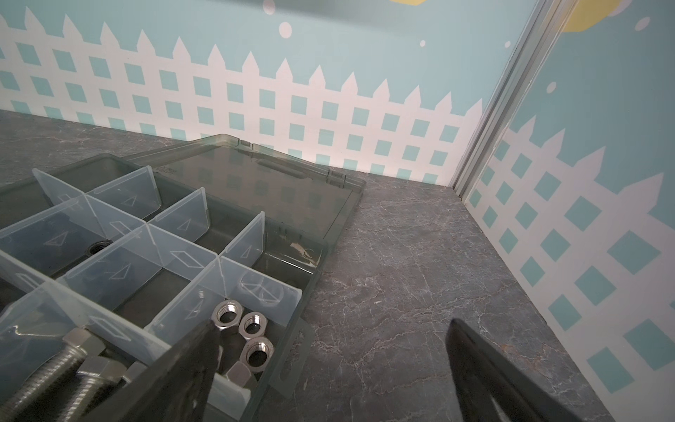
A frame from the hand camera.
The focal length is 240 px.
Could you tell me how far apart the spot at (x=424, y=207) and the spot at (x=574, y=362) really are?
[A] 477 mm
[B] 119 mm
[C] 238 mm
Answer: C
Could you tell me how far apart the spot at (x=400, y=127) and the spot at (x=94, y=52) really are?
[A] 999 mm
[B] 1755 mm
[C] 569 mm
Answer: C
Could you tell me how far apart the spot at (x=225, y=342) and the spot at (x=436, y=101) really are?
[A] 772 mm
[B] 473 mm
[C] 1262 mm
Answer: B
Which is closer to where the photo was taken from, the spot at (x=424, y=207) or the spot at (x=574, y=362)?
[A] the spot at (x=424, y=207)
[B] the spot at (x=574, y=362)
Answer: B
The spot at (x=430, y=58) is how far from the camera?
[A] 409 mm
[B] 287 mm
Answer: A
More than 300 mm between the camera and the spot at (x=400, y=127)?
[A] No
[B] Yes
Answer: B
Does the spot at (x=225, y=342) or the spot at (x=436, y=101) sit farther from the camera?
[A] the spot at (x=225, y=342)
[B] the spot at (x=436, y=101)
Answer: B
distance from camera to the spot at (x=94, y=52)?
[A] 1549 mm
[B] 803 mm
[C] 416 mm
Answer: C
